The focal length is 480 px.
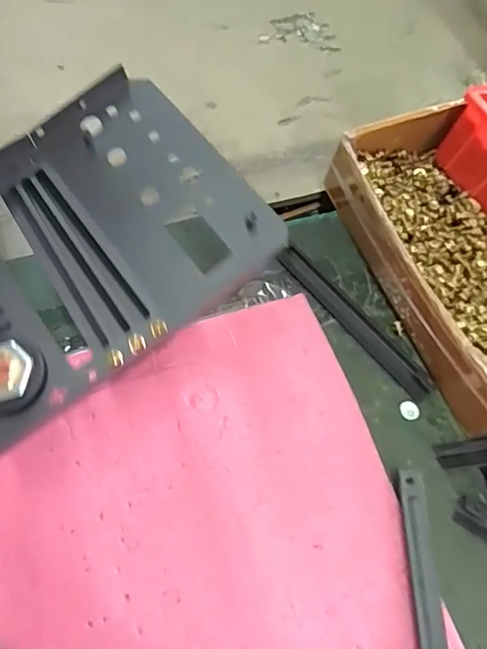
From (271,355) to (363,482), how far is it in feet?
0.297

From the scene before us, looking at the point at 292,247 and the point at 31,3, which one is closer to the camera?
the point at 292,247

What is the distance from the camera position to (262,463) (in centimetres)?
30.4

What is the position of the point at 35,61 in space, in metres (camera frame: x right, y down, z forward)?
(-0.207, -0.263, 0.436)

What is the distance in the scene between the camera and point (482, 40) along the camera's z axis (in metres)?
0.495

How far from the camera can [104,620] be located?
0.263 metres

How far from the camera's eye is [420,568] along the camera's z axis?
11.63 inches

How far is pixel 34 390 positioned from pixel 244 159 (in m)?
0.276

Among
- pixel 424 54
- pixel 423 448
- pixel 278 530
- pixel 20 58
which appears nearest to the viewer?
pixel 278 530

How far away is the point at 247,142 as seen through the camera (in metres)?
0.420

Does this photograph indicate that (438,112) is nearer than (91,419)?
No

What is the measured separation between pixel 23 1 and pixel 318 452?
0.505 m

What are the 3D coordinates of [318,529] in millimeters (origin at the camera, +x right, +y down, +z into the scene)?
(39, 115, 296)

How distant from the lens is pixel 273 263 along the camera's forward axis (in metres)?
0.358

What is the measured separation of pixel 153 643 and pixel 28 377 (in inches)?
6.13

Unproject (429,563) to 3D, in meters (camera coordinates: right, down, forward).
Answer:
(0.097, 0.129, 0.296)

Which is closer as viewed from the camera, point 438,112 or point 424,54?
point 438,112

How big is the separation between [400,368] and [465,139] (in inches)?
6.52

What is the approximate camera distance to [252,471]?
30.2 centimetres

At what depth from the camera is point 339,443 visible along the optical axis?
0.313 meters

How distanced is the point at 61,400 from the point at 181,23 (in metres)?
0.458

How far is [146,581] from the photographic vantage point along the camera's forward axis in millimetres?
274

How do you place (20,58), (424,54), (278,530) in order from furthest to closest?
(424,54) > (20,58) > (278,530)
